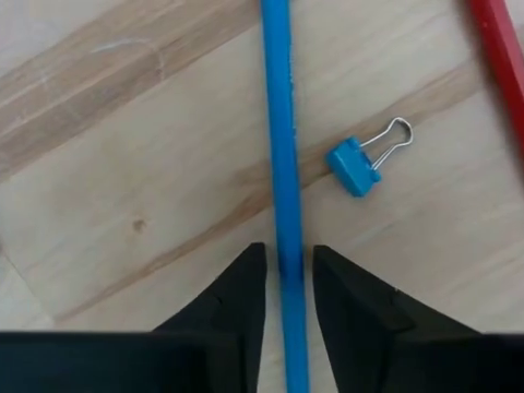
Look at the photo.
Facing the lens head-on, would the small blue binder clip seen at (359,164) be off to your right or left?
Left.

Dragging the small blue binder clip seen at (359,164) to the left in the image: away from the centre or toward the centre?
Toward the centre.

